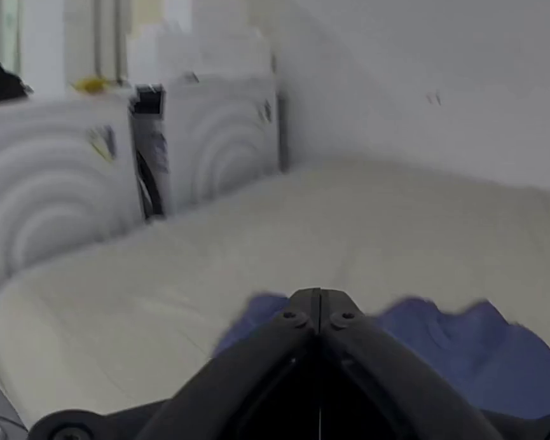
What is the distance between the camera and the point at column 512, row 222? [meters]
0.721
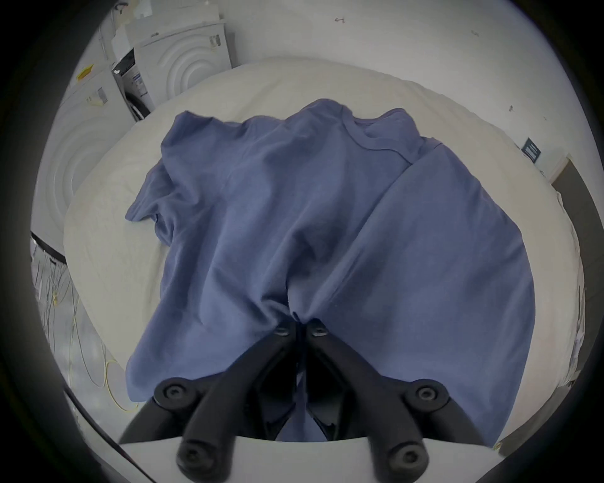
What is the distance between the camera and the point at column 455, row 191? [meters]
0.152
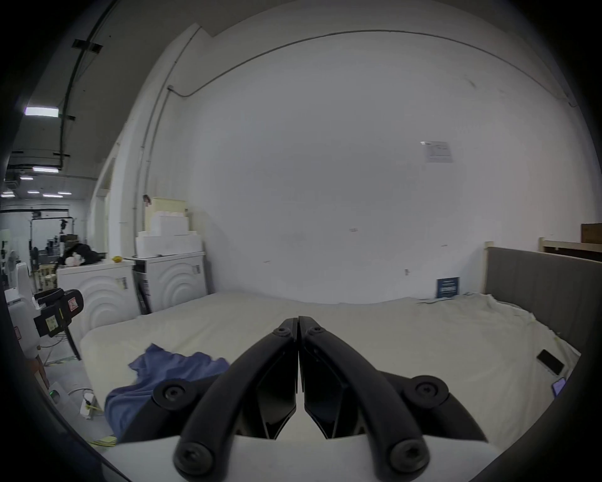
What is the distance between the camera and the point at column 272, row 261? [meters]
1.304
